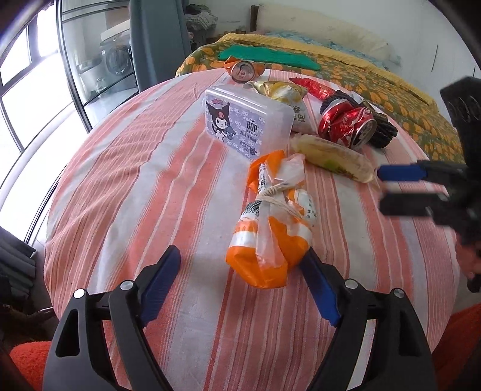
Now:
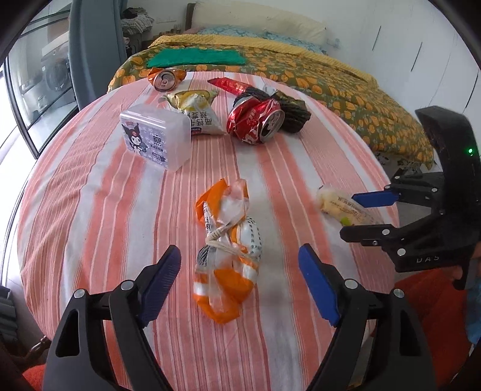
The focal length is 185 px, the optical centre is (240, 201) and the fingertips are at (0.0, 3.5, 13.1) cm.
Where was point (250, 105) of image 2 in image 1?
[344, 109]
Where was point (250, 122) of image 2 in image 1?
[342, 127]
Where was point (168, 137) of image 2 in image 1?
[267, 125]
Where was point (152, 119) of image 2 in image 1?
[249, 101]
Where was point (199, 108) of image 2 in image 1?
[293, 101]
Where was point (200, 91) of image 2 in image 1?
[293, 84]
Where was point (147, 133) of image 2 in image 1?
[239, 116]
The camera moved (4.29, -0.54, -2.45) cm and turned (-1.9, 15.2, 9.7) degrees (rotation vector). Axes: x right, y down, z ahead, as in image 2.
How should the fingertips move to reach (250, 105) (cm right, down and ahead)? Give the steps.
Same point in image 1: (344, 109)
Lens distortion: too large to triangulate
Depth by eye ~ 21.6 cm
Right of the camera ~ 1.4 cm
Down from the camera ~ -12.4 cm
Offset = (right, down, depth) - fingertips = (1.4, -12.4, 21.6) - (0.0, 3.5, 13.1) = (1.4, -15.9, 8.5) cm
Would closing now pinch that exact spot? no
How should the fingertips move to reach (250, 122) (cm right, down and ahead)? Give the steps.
Same point in image 1: (342, 127)
Lens distortion: too large to triangulate
Depth by eye ~ 21.2 cm
Right of the camera ~ 1.3 cm
Down from the camera ~ -9.7 cm
Offset = (right, down, depth) - fingertips = (1.3, -9.7, 21.2) - (0.0, 3.5, 13.1) = (1.3, -13.2, 8.1) cm
Would closing now pinch that exact spot? no
